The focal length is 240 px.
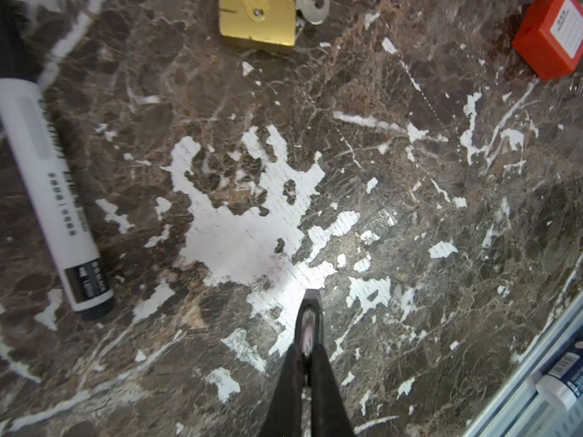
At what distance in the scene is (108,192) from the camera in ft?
0.443

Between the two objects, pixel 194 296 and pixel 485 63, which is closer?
pixel 194 296

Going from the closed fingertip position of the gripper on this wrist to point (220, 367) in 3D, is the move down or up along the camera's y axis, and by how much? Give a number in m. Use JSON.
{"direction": "down", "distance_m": 0.039}

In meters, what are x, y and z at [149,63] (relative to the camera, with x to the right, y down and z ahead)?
(-0.073, -0.076, 0.132)

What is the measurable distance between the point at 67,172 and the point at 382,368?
23.3cm

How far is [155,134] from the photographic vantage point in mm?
136

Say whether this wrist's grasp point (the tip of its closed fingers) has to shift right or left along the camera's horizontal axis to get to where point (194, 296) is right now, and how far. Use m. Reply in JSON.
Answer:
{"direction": "left", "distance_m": 0.062}

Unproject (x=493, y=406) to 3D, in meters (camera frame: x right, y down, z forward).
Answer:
(0.197, 0.170, 0.227)

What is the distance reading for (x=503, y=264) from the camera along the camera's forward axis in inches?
8.19

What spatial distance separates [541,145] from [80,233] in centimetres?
33.6

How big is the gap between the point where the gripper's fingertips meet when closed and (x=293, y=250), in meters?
0.074

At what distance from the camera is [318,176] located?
0.160 meters

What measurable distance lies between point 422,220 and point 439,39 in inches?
4.75

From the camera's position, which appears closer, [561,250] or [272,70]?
[272,70]

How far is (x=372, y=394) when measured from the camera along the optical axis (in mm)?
192

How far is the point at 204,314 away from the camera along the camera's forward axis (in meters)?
0.154

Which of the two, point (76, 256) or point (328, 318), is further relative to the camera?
point (328, 318)

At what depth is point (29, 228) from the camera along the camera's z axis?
0.129m

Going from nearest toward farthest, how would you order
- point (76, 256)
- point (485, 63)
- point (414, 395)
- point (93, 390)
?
point (76, 256) → point (93, 390) → point (485, 63) → point (414, 395)

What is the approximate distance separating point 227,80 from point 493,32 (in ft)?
0.660

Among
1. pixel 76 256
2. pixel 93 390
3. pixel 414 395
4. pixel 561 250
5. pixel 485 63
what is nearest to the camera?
pixel 76 256

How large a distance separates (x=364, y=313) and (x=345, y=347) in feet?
0.089

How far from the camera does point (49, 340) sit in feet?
0.450

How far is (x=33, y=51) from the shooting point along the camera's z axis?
0.397ft

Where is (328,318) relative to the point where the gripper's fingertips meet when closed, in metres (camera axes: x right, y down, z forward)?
(0.023, 0.016, 0.079)

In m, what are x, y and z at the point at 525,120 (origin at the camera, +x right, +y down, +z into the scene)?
(0.196, -0.077, 0.194)

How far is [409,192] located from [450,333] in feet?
0.408
